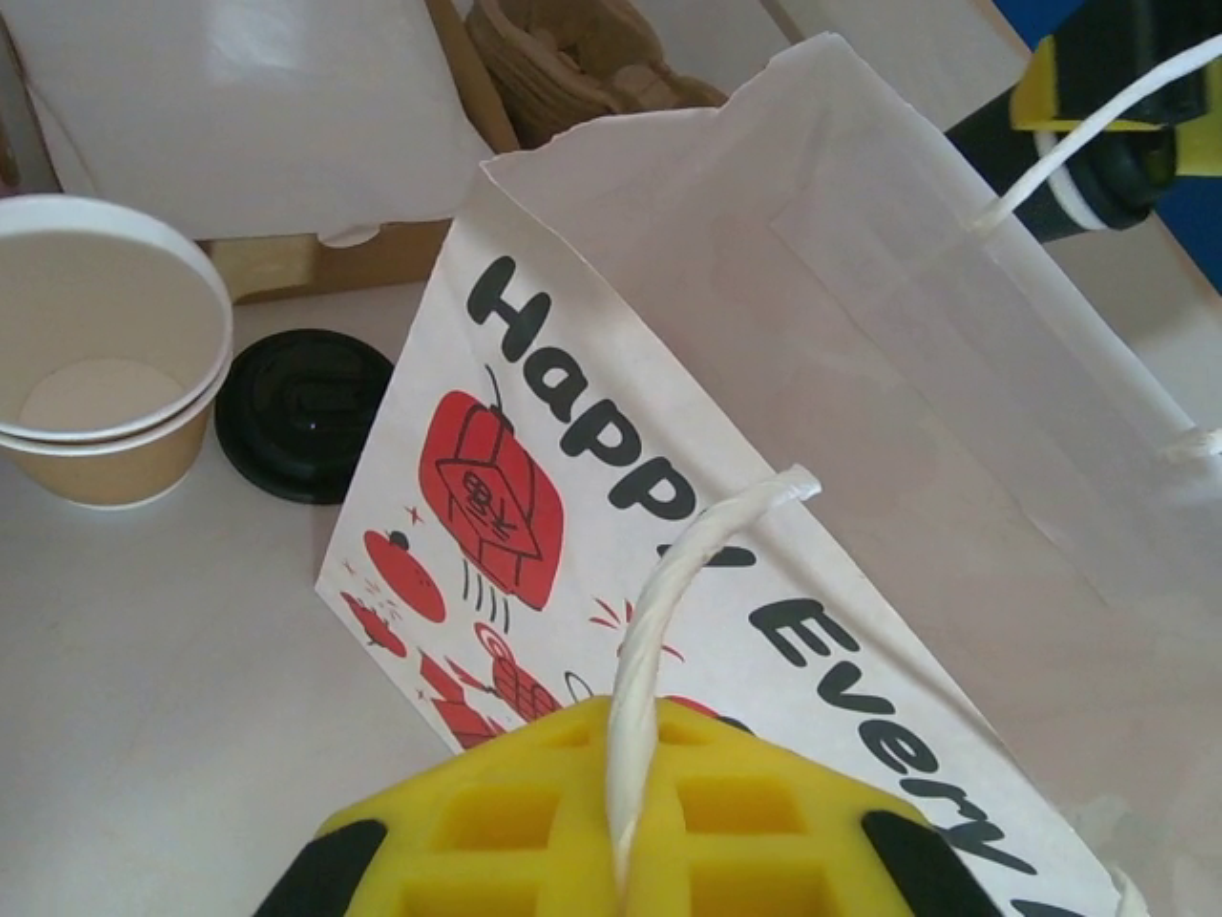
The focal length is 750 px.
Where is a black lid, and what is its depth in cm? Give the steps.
Pixel: (298, 400)
Endpoints: (264, 490), (325, 332)
Size in the image = √((325 − 264)² + (490 − 332)²) = 169 px
Real size ≈ 8.1 cm
Distance = focal length × real size ÷ size in the image = 750 × 8.1 ÷ 169 = 35.9 cm
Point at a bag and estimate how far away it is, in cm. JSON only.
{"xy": [825, 316], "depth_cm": 22.4}
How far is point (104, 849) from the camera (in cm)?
26.5
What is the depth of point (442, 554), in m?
0.214
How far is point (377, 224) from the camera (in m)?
0.356
